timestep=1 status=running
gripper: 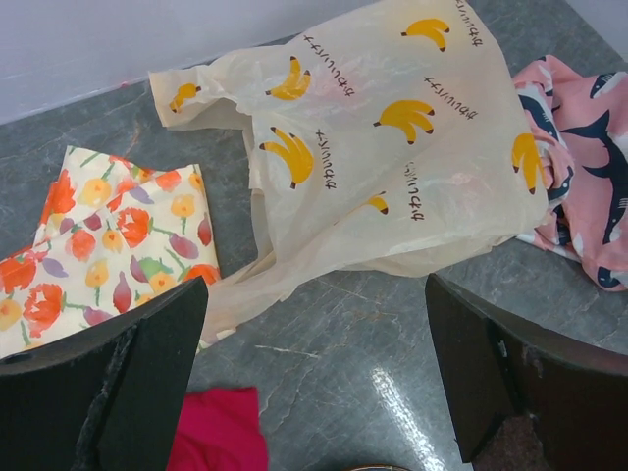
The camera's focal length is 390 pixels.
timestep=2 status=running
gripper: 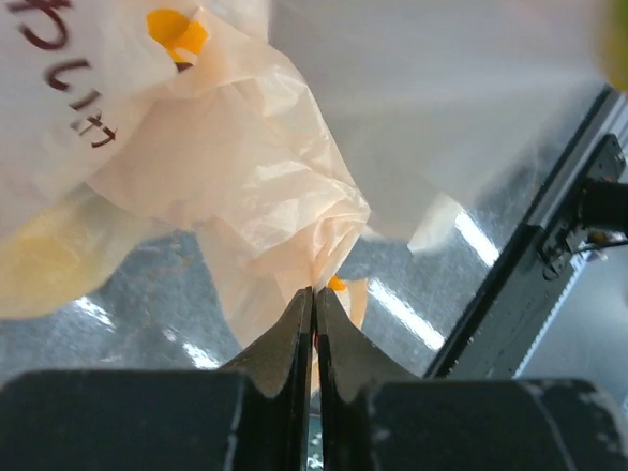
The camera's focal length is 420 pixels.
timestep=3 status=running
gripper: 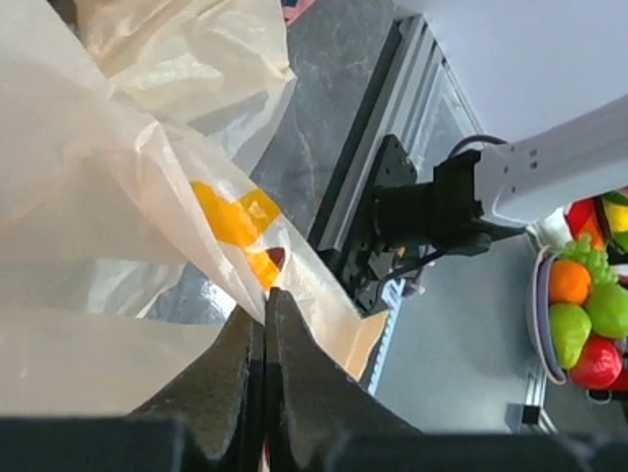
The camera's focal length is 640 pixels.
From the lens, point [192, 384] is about 9.0 cm away.
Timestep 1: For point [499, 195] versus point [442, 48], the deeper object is point [442, 48].
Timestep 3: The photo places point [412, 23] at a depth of 81.6 cm.
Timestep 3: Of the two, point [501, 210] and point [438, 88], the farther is point [438, 88].
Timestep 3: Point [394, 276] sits 66.9 cm from the camera.
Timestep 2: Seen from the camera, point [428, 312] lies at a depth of 45.0 cm.
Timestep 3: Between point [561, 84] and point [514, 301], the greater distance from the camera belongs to point [514, 301].
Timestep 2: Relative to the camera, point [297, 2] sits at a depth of 32.8 cm.
